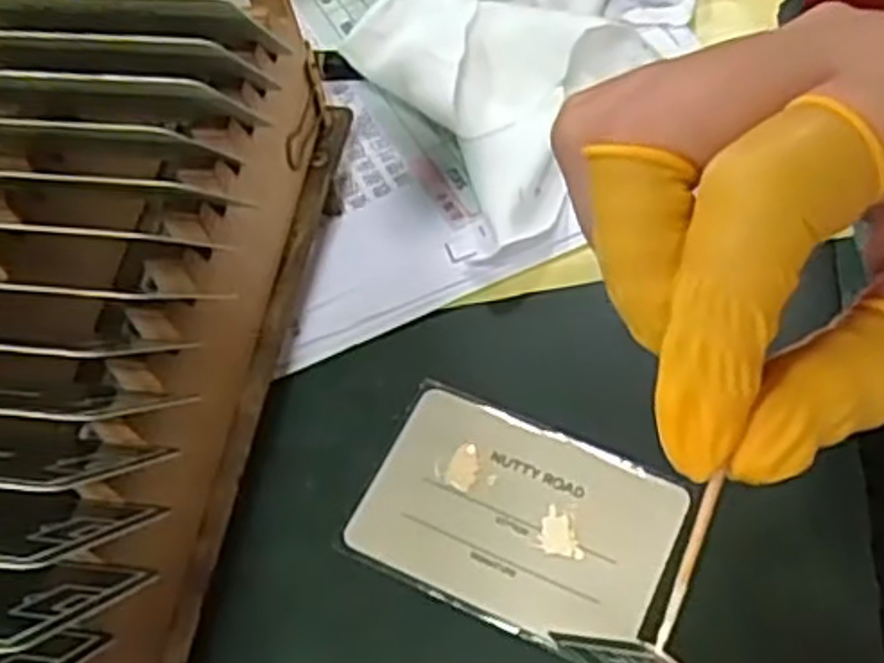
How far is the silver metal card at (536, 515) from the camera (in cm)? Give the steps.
Edges: (376, 471), (659, 585)
Real size ≈ 8.6 cm
Size in pixels = √((659 - 376)² + (585 - 471)²) = 305 px
Focal length ≈ 1020 px
Depth = focal length × real size / size in pixels = 1020 × 8.6 / 305 = 28.8 cm
